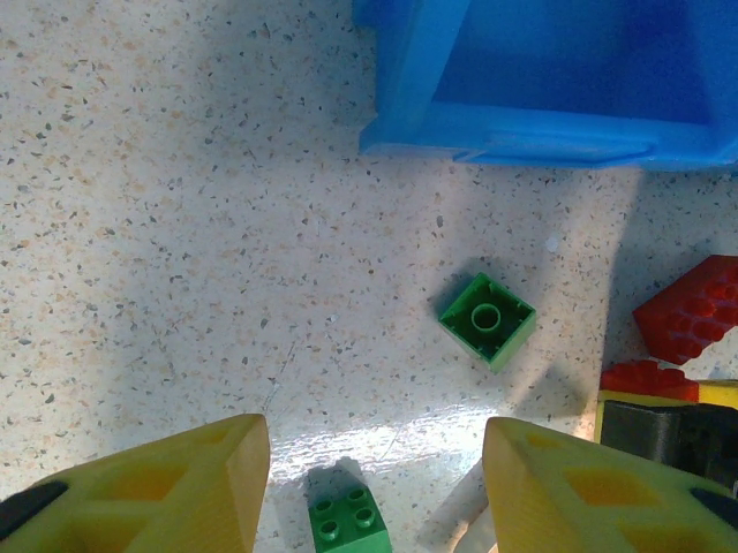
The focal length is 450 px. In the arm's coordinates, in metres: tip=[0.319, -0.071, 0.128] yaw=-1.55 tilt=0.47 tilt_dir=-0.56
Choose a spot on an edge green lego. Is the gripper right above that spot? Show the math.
Edge green lego: pixel (488, 319)
Where the gripper would land: (307, 331)
Gap right in the picture ≈ 0.081 m
Gap up in the picture ≈ 0.005 m
Picture right, in the arm's axes = (cos(yaw), sin(yaw)) = (cos(-1.55), sin(-1.55)) = (0.021, -1.000)
Picture up, in the arm's axes = (-sin(yaw), cos(yaw)) = (1.000, 0.021)
Move = gap right × picture right + gap up × picture up = 0.081 × (0.021, -1.000) + 0.005 × (1.000, 0.021) = (0.007, -0.081) m
Target = tip + move = (0.319, -0.071) + (0.007, -0.081) = (0.326, -0.152) m
Length of the move = √(0.007² + (-0.081)²) = 0.081 m
Lined up (within 0.02 m)? 0.081 ≥ 0.02, so no
